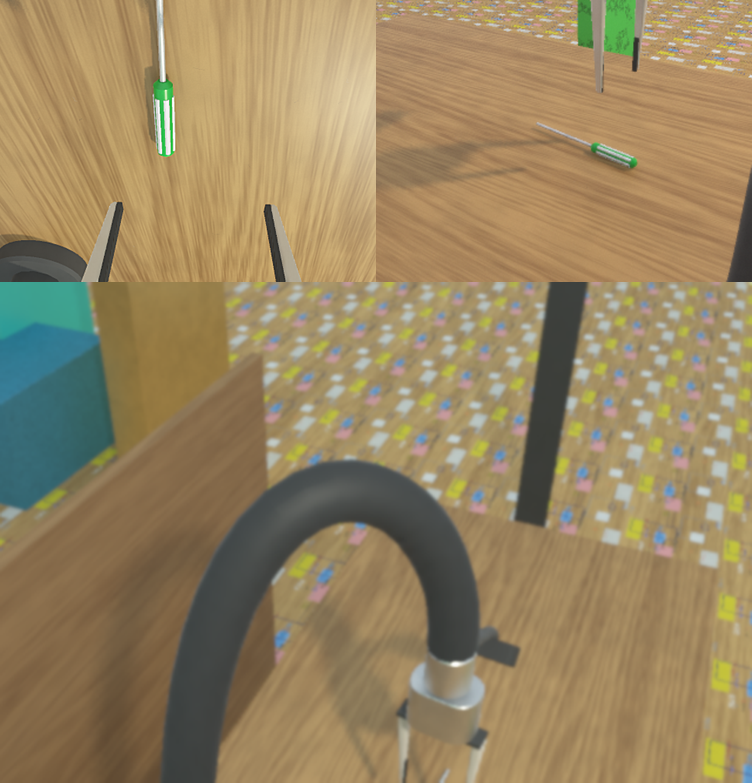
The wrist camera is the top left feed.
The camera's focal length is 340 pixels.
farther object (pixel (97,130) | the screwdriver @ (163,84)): pixel (97,130)
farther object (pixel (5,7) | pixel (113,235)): pixel (5,7)
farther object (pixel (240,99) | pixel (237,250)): pixel (237,250)
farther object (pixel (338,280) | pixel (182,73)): pixel (338,280)
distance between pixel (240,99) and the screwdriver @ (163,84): 5 centimetres
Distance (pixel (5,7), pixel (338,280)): 38 centimetres
